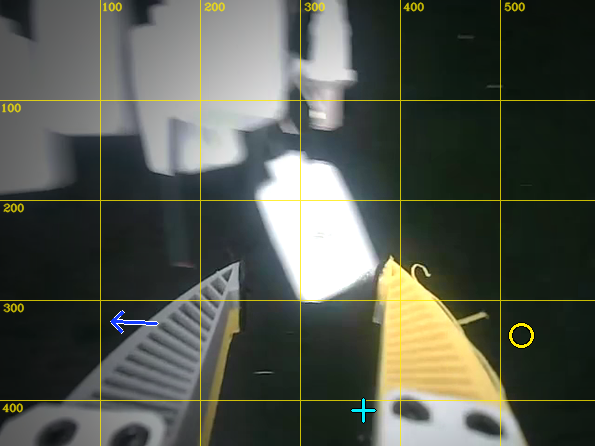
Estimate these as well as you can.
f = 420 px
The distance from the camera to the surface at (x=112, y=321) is 173 millimetres.
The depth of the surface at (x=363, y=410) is 198 millimetres.
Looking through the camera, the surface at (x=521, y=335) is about 199 millimetres away.
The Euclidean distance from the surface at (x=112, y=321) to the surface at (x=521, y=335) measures 183 millimetres.
